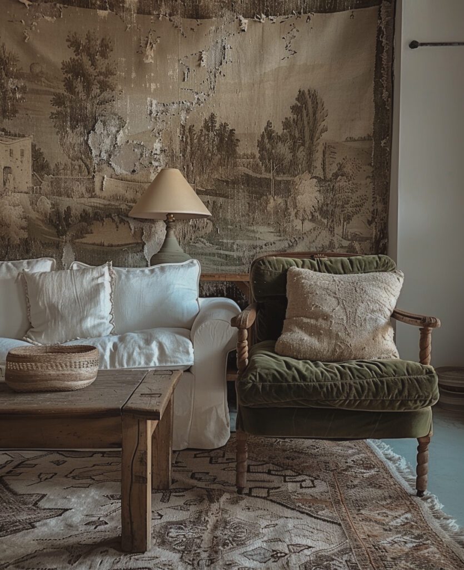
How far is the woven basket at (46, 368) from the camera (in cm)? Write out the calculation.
Edge pixels: (4, 369), (98, 367)
True span ≈ 27.8 cm
Span in pixels = √((98 - 4)² + (369 - 367)²) = 94 px
Focal length ≈ 530 px
Distance from the camera = focal length × true span / span in pixels = 530 × 27.8 / 94 = 156.7 cm
